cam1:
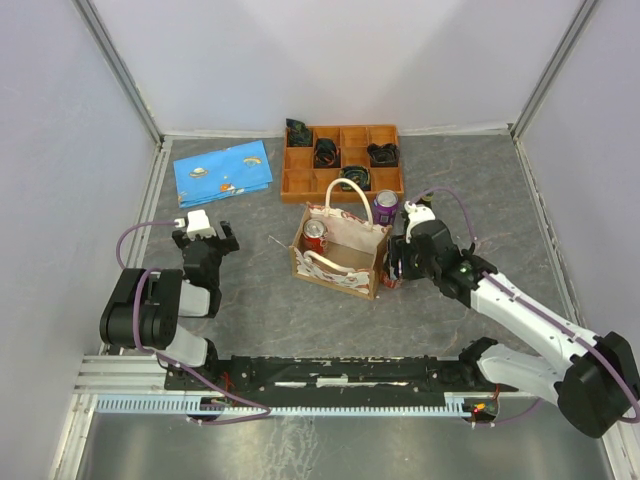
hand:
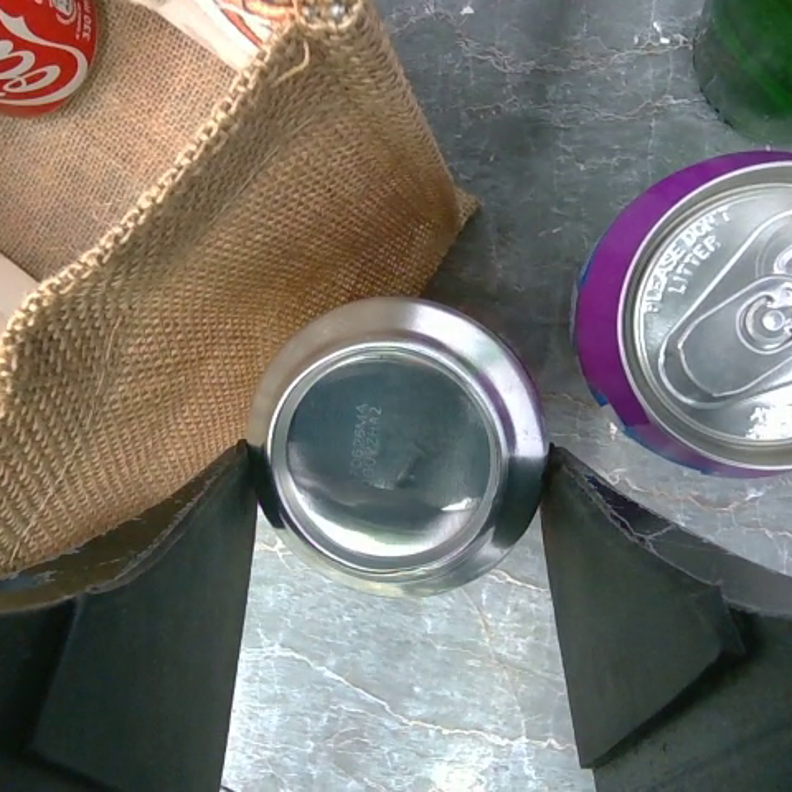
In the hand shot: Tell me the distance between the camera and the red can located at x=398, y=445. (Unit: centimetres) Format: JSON {"result_cm": 13.0}
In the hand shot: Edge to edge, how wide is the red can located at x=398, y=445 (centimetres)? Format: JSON {"result_cm": 6.3}
